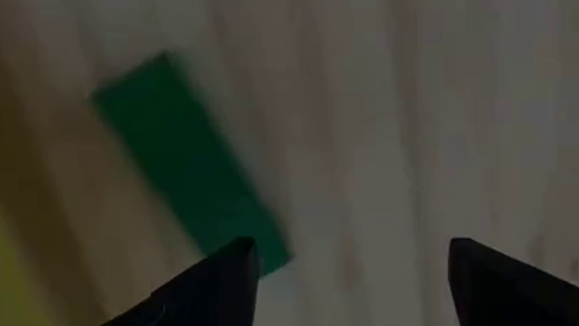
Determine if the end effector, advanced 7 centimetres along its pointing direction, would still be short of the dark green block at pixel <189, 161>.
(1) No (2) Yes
1

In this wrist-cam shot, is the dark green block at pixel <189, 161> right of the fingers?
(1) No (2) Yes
1

